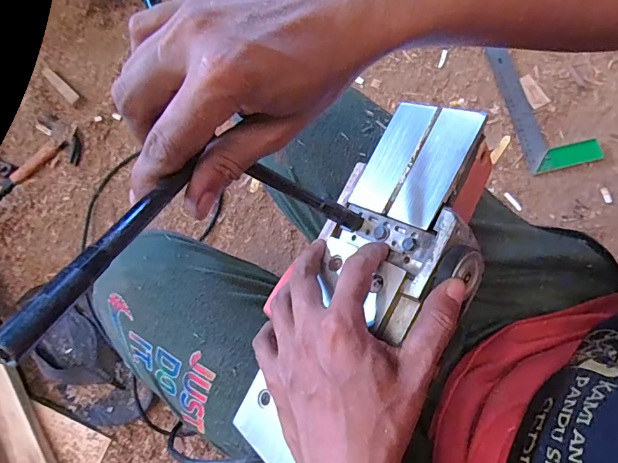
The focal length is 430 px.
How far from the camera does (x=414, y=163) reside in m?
0.31

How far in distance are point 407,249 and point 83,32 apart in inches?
36.70

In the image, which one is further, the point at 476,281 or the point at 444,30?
the point at 476,281

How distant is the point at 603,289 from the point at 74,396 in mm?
730

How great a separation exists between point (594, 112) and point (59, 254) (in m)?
1.02

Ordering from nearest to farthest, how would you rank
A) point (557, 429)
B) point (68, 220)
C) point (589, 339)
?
point (557, 429)
point (589, 339)
point (68, 220)

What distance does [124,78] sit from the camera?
0.642ft

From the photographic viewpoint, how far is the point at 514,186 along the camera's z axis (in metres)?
0.76

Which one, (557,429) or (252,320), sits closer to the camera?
(557,429)

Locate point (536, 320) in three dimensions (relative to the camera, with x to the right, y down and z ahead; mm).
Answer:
(197, 77, 370)

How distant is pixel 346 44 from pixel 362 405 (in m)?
0.18

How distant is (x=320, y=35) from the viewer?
0.19 meters

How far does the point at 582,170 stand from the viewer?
0.77 m

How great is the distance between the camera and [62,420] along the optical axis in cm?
66.6

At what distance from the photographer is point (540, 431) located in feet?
0.90

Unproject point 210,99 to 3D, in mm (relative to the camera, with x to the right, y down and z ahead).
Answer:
(-40, -54, 175)

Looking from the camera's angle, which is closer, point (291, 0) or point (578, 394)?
point (291, 0)

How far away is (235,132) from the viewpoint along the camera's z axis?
20.8 centimetres

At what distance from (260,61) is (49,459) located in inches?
28.70

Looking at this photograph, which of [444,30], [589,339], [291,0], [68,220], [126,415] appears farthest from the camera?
[68,220]

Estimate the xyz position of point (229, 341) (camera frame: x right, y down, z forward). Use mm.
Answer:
(-68, 94, 364)

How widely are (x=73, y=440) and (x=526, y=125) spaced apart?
3.052ft

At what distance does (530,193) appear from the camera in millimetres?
759
